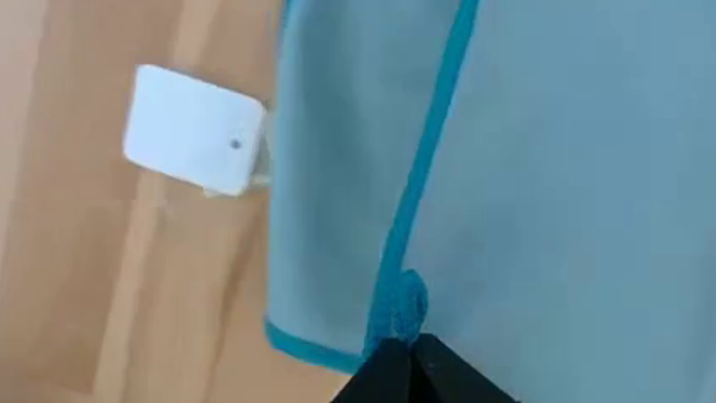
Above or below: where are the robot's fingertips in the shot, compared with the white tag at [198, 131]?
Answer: below
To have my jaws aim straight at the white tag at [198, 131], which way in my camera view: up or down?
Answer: up
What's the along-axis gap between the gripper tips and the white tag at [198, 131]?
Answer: roughly 10.4 cm
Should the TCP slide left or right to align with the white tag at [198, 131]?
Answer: left
